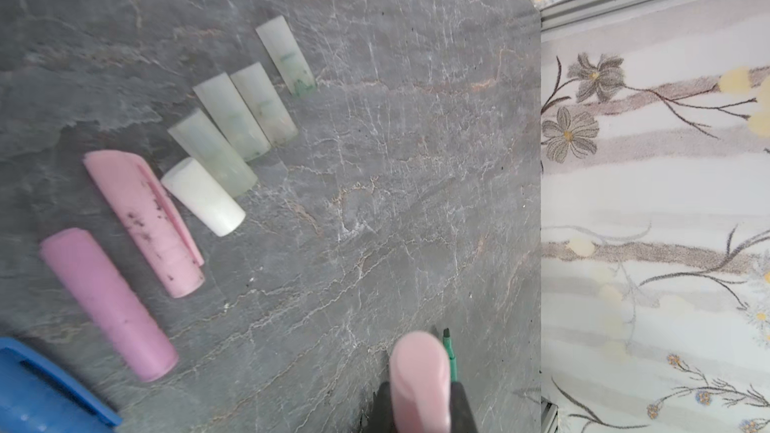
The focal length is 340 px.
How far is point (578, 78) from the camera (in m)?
0.639
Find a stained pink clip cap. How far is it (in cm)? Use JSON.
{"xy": [146, 220], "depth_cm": 12.6}
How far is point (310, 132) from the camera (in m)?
0.198
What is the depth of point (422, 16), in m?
0.292
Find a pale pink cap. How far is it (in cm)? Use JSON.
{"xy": [421, 373], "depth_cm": 6.6}
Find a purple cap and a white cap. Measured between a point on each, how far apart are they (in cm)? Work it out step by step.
Purple cap: at (106, 305), depth ≈ 11.4 cm
White cap: at (204, 196), depth ≈ 14.1 cm
Difference across the image ≈ 3.9 cm
Depth difference = 14.1 - 11.4 = 2.7 cm
Distance = √(difference across the image² + depth difference²) = √(3.9² + 2.7²) = 4.7 cm
